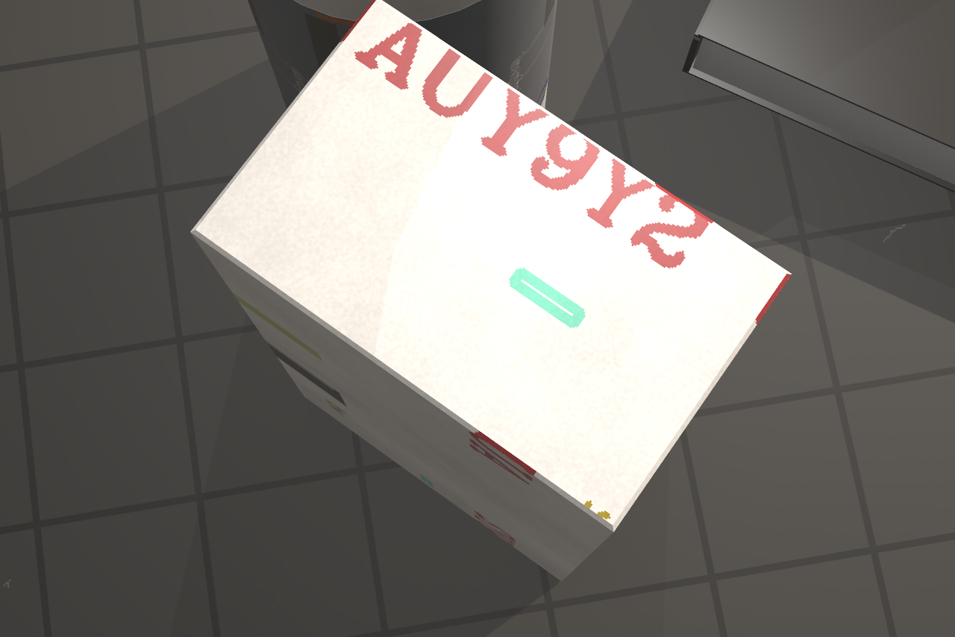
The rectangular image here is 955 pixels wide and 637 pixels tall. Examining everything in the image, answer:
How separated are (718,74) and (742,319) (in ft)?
0.681

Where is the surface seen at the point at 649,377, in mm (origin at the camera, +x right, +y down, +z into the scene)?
(30, 10, 258)

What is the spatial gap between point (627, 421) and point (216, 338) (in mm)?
210

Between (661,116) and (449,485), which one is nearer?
(449,485)

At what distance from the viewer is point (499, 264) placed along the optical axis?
0.263 metres

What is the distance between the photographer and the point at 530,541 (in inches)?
14.62

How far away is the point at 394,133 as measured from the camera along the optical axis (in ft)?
0.880

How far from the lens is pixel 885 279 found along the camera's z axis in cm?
44.2

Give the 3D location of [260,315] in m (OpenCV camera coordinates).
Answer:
(-0.046, -0.001, 0.315)

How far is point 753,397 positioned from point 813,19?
0.365ft

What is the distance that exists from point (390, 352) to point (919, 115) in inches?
8.89

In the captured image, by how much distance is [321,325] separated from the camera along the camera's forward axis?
0.261 m

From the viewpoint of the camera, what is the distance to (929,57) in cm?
42.7

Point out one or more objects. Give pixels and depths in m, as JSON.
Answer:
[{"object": "box", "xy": [482, 287], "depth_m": 0.262}]

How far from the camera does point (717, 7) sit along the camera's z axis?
16.95 inches

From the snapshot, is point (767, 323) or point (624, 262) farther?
point (767, 323)

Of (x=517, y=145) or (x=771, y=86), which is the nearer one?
(x=517, y=145)

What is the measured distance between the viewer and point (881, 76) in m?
0.426
